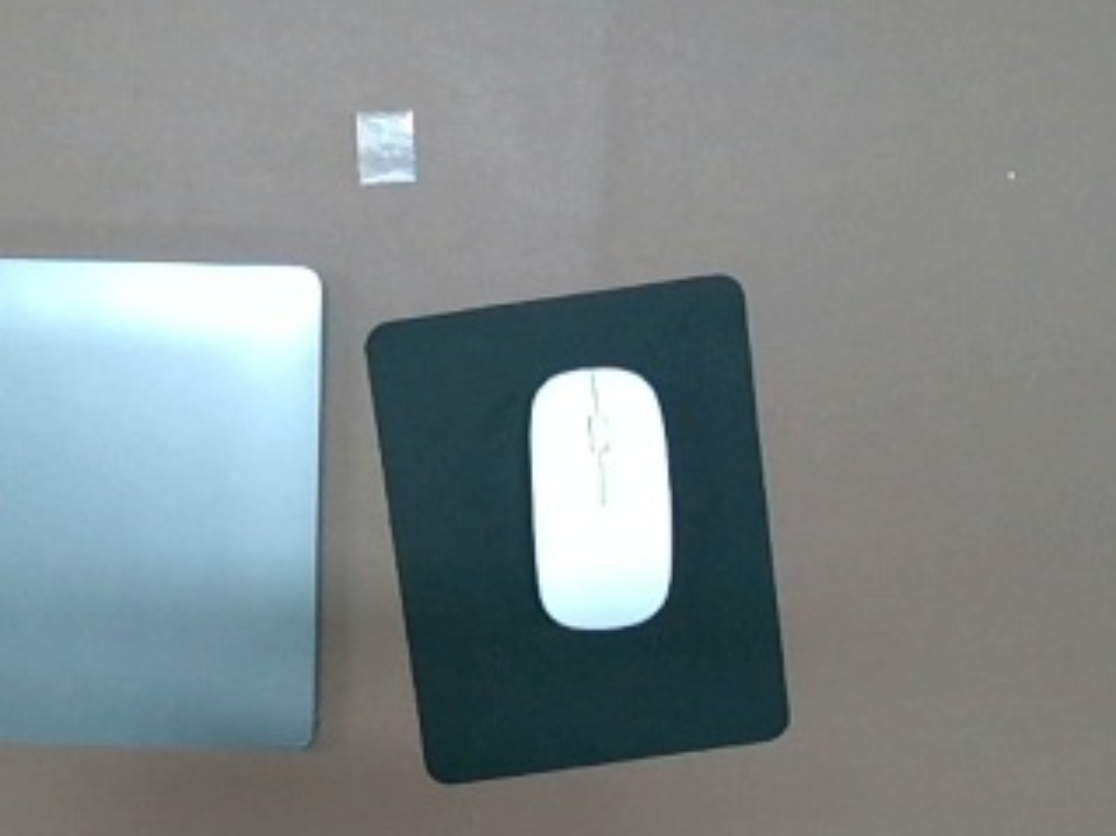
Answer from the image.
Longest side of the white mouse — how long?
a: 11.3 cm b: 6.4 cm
a
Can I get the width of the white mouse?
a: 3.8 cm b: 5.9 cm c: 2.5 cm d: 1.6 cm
b
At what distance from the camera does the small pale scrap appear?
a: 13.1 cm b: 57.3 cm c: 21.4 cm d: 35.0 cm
b
